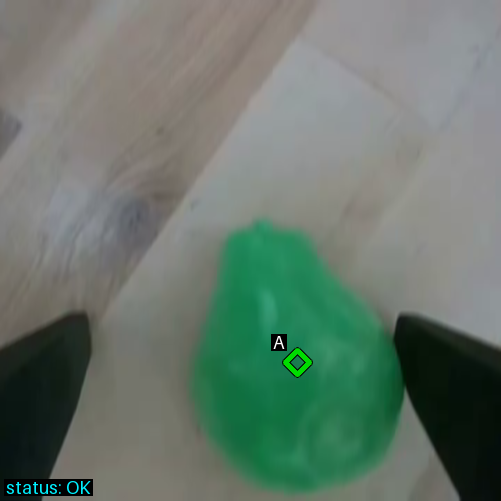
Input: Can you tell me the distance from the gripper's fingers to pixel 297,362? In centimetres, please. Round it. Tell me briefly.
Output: From the end effector fingertips to pixel 297,362 it is 2 cm.
